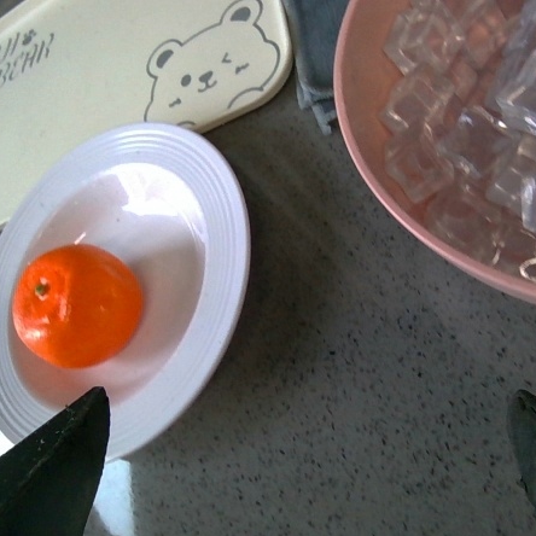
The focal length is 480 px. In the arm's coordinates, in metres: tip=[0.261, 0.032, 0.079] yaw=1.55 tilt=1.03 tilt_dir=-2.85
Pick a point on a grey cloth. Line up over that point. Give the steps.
Grey cloth: at (313, 18)
Where the gripper would land: (424, 461)
Error right in the picture ≈ -0.031 m
Error up in the picture ≈ 0.265 m
Picture right, in the arm's axes = (cos(yaw), sin(yaw)) = (cos(1.55), sin(1.55)) = (0.021, 1.000)
Picture up, in the arm's axes = (-sin(yaw), cos(yaw)) = (-1.000, 0.021)
Move = error right × picture right + error up × picture up = -0.031 × (0.021, 1.000) + 0.265 × (-1.000, 0.021) = (-0.266, -0.025) m
New position = tip + move = (0.261, 0.032) + (-0.266, -0.025) = (-0.005, 0.007) m
Distance to move = √((-0.266)² + (-0.025)²) = 0.267 m
Lined up before the move (within 0.02 m)? 0.267 ≥ 0.02, so no
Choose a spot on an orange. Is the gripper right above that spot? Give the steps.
Orange: at (77, 302)
Where the gripper would land: (424, 461)
Error right in the picture ≈ -0.160 m
Error up in the picture ≈ 0.082 m
Picture right, in the arm's axes = (cos(yaw), sin(yaw)) = (cos(1.55), sin(1.55)) = (0.021, 1.000)
Picture up, in the arm's axes = (-sin(yaw), cos(yaw)) = (-1.000, 0.021)
Move = error right × picture right + error up × picture up = -0.160 × (0.021, 1.000) + 0.082 × (-1.000, 0.021) = (-0.085, -0.158) m
New position = tip + move = (0.261, 0.032) + (-0.085, -0.158) = (0.176, -0.126) m
Distance to move = √((-0.085)² + (-0.158)²) = 0.179 m
Lined up (within 0.02 m)? 0.179 ≥ 0.02, so no
